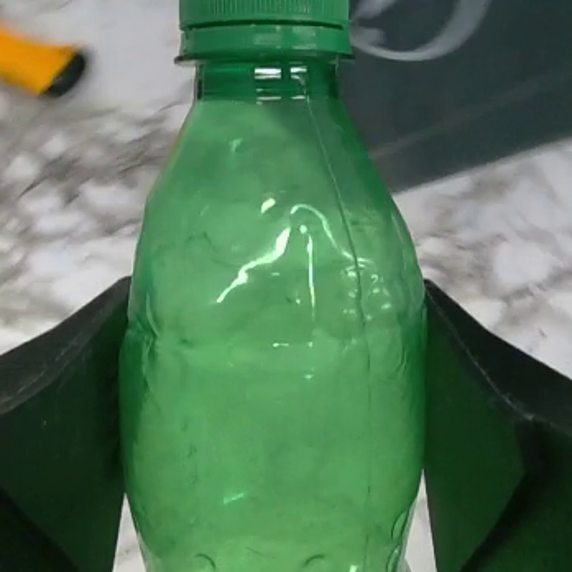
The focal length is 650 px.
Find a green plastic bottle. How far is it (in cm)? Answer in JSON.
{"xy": [275, 347], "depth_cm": 9.8}
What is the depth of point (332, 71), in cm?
11.4
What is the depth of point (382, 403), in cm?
10.5
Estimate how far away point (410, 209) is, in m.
0.506
